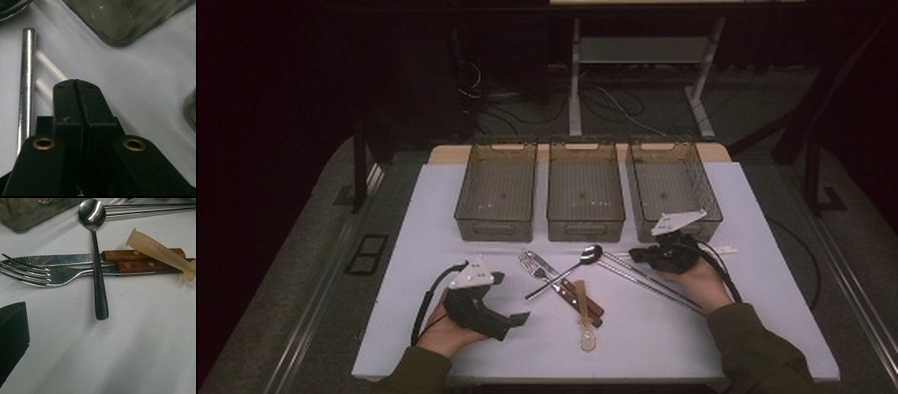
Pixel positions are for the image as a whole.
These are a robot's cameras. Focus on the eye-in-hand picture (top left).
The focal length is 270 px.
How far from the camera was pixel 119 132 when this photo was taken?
3.17 inches

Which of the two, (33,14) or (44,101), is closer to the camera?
(44,101)

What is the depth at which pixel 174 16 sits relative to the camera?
0.153 m

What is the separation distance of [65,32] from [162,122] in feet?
0.219

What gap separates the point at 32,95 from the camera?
122 mm

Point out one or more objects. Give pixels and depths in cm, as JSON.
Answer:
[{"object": "chopsticks", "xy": [27, 89], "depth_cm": 12.2}]

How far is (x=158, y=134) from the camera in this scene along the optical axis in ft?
0.399

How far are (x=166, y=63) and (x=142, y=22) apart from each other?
0.024 m

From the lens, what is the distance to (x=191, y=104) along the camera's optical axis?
0.388 feet

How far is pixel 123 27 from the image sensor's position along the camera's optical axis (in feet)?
0.418

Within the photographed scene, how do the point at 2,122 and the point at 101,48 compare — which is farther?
the point at 101,48

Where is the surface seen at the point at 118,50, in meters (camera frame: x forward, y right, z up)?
(0.139, 0.010, 0.025)

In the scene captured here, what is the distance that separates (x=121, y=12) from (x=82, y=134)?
2.65 inches

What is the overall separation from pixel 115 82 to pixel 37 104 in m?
0.039

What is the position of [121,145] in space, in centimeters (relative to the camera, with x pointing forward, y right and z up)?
(7.1, 0.6, -1.2)

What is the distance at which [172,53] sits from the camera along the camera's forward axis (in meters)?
0.142

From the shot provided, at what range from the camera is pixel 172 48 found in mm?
143

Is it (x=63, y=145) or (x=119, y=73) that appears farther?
(x=119, y=73)
